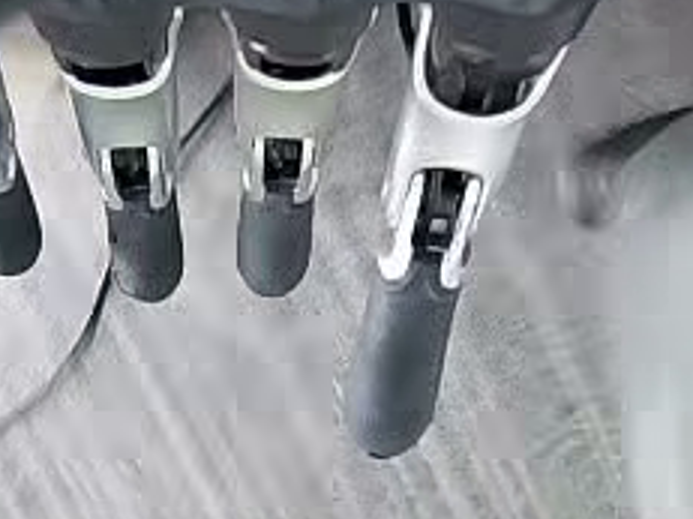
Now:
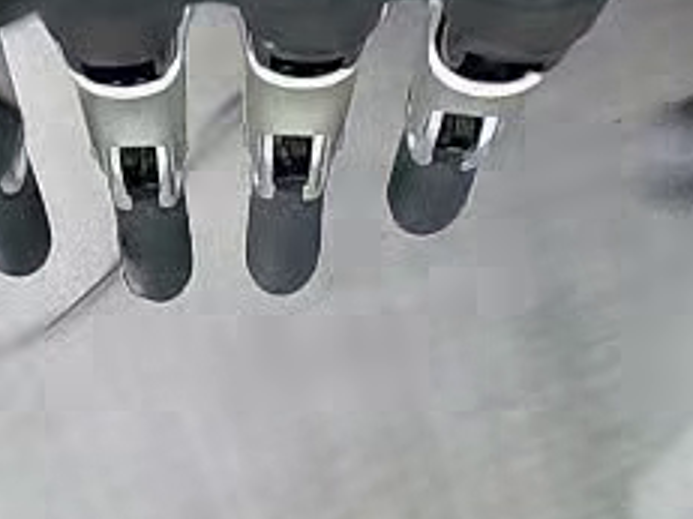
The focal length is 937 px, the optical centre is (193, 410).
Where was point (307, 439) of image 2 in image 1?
[295, 470]
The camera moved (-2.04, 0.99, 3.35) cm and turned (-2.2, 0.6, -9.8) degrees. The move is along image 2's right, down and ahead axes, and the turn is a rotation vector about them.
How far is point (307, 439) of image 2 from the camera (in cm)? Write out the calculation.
Same point in image 1: (295, 470)
Lens distortion: small
Corrected for the turn = (295, 470) rotated by (2.2, -0.6, 9.8) degrees = (276, 450)
Parallax in x = 276 − 307 = -31 px
Pixels from centre = 276 − 193 = 83 px
Depth = (focal length × move right − pixels from centre × move ahead) / parallax = (937 × (-2.04) − 83 × 3.35) / (-31) = (-1911.48 − 278.05) / (-31) = -2189.53 / (-31) = 70.6 cm
